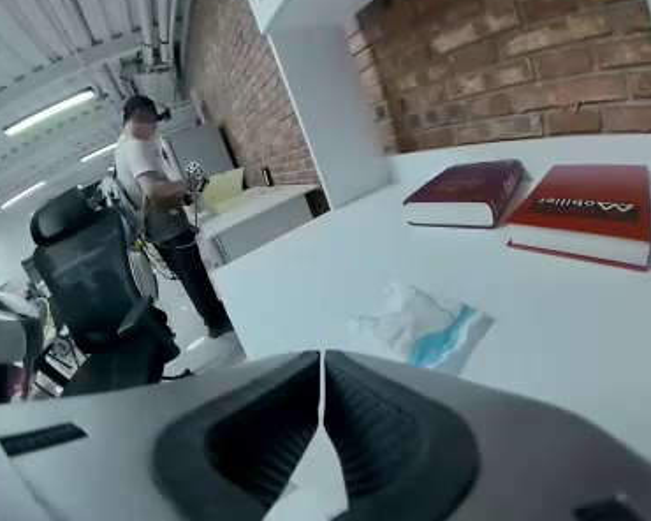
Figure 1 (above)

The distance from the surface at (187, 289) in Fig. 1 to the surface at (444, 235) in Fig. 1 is one hundred sixty-one centimetres.
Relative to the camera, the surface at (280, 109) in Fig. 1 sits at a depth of one hundred twenty-eight centimetres.
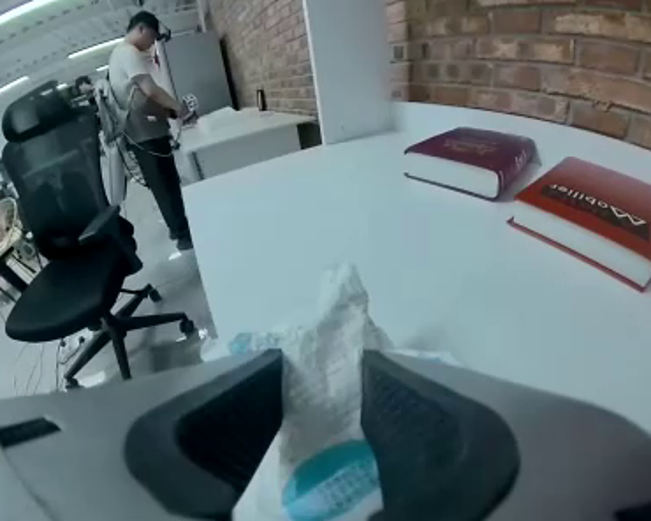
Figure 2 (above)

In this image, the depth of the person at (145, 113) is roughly one hundred twelve centimetres.
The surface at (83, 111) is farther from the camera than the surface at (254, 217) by thirty-three centimetres.
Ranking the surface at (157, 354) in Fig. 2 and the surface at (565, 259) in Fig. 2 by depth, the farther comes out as the surface at (157, 354) in Fig. 2.
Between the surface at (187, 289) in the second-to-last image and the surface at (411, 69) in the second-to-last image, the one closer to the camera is the surface at (411, 69) in the second-to-last image.
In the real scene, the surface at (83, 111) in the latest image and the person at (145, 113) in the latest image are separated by forty-six centimetres, point to point.
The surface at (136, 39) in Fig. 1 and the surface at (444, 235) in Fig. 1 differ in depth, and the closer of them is the surface at (444, 235) in Fig. 1.
